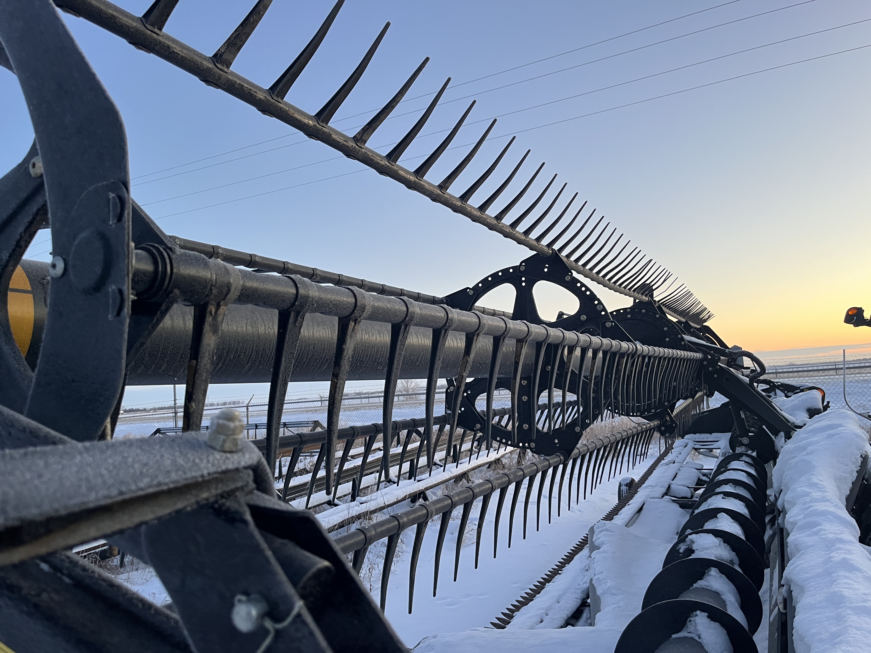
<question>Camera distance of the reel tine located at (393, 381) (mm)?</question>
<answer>1016</answer>
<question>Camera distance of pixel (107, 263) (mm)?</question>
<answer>610</answer>
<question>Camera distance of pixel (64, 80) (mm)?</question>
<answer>622</answer>
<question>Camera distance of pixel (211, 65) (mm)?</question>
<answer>921</answer>
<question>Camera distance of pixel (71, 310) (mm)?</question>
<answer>626</answer>
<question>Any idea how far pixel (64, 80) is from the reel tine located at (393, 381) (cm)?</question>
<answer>56.5</answer>
